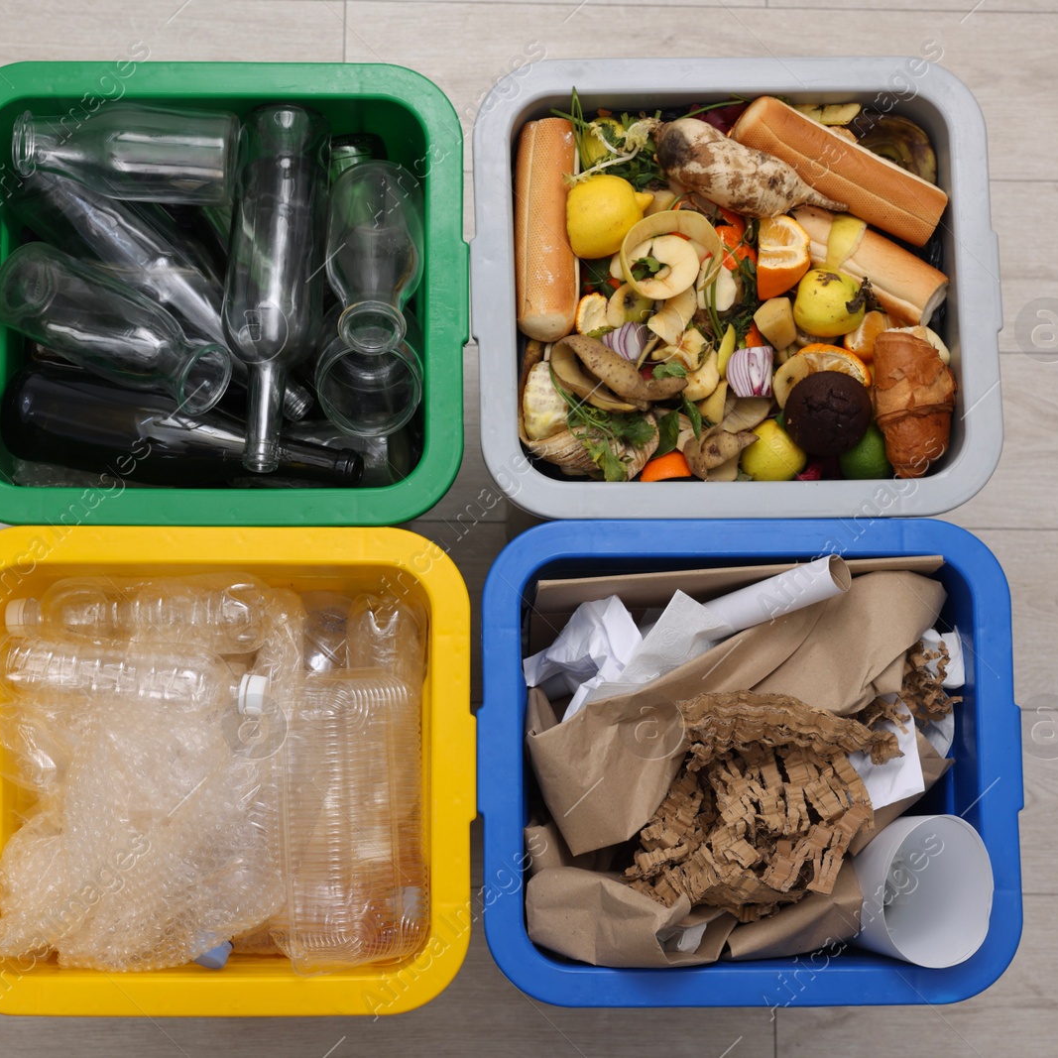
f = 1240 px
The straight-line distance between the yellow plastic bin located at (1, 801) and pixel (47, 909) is 9.8 cm.
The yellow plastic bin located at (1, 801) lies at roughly 95.7 cm from the camera.
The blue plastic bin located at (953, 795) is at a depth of 95.1 cm.
